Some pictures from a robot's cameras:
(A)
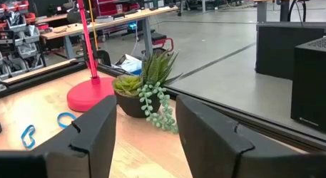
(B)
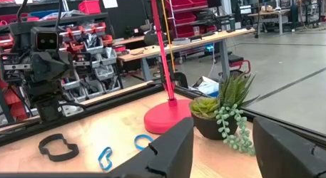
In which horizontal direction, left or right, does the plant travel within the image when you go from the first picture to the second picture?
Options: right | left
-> right
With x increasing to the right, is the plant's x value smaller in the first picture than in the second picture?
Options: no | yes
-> yes
